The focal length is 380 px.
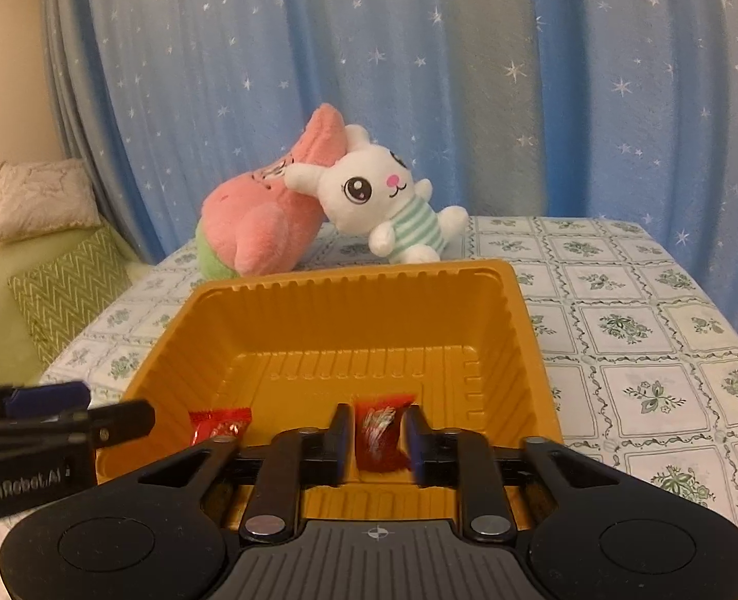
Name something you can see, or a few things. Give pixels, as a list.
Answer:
- smaller candy (380,431)

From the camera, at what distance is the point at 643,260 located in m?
0.39

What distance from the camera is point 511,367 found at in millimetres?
216

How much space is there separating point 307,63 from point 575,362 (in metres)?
0.75

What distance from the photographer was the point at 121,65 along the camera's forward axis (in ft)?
2.77

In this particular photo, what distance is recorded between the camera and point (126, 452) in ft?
0.65

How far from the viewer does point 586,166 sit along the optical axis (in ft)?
1.76

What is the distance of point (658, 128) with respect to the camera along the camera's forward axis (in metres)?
0.43

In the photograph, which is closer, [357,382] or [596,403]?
[596,403]

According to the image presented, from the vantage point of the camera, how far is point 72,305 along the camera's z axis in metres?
0.90

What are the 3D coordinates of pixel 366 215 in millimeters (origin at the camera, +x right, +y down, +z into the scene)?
(-3, -85, 383)

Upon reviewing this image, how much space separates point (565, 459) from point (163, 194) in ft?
4.17

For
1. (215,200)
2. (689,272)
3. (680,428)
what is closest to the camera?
(680,428)

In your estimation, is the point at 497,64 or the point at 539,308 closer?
the point at 539,308

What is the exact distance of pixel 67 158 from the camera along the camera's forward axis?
44.42 inches

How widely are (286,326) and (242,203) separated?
0.16 meters

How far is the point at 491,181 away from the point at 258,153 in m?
0.52

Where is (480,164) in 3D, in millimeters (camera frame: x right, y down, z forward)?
(173, -213, 557)
